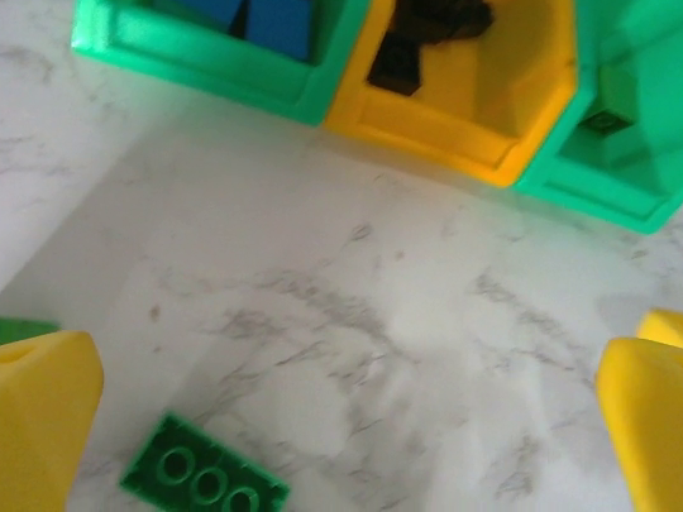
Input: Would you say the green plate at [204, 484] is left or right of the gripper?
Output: left
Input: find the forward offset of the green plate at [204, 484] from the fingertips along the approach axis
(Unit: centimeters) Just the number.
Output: 5.0
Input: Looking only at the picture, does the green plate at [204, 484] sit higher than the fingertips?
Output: no
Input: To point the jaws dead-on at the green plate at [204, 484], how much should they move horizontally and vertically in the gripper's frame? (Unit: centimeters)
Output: left 5.9 and down 12.6
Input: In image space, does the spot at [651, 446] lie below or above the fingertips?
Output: below
